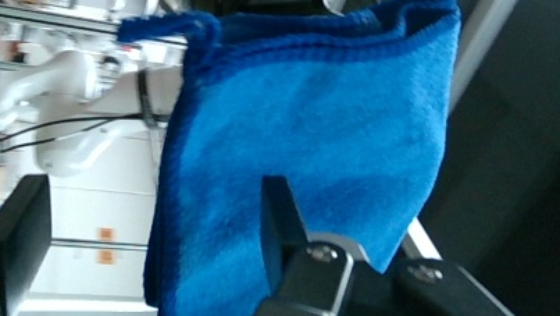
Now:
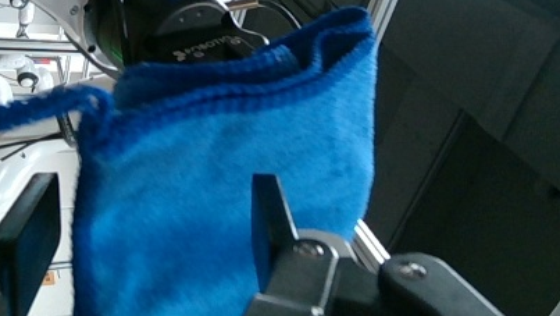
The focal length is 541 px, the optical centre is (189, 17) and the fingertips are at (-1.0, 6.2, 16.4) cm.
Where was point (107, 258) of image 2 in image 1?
[193, 186]
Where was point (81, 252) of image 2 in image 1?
[170, 177]
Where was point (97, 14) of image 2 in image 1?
out of view
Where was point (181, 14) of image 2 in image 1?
out of view
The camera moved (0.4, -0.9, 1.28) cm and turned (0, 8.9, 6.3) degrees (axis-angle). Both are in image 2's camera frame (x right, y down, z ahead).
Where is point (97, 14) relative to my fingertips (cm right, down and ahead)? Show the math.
In image 1: out of view, so can't triangulate
Depth by eye: about 31.6 cm
Right of the camera = (x - centre x) * depth / focal length = (97 - 189) * 31.6 / 541 = -5.4 cm
Down from the camera = (y - centre y) * depth / focal length = (14 - 17) * 31.6 / 541 = -0.2 cm
From the fingertips = (right, down, depth) - fingertips = (-5.4, -0.2, 31.6) - (-1.0, 6.2, 16.4) = (-4.4, -6.4, 15.2) cm
Between the fingers? no
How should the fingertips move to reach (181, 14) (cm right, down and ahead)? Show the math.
In image 1: out of view, so can't triangulate
Depth by eye: about 27.6 cm
Right of the camera = (x - centre x) * depth / focal length = (181 - 189) * 27.6 / 541 = -0.4 cm
Down from the camera = (y - centre y) * depth / focal length = (14 - 17) * 27.6 / 541 = -0.2 cm
From the fingertips = (right, down, depth) - fingertips = (-0.4, -0.2, 27.6) - (-1.0, 6.2, 16.4) = (0.6, -6.4, 11.2) cm
Between the fingers? no
